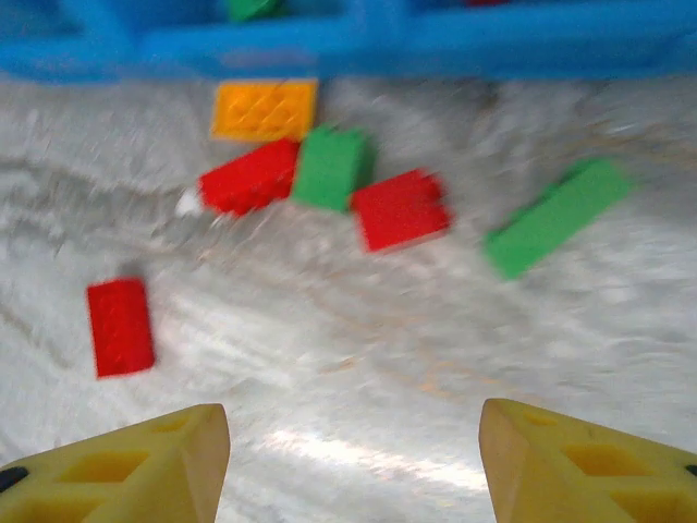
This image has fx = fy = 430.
Question: Project the centers of the red square lego brick near (257, 179) and the green lego brick near (594, 184) onto the image's horizontal axis. Which end of the resulting interval, right or left, comes from the green lego brick near (594, 184)?
1. left 2. right
Answer: 2

Question: If I put my fingers on the left side of the green lego brick near (594, 184), from the camera's view, are they between the green lego brick near (594, 184) and the red square lego brick near (257, 179)?
1. yes 2. no
Answer: 1

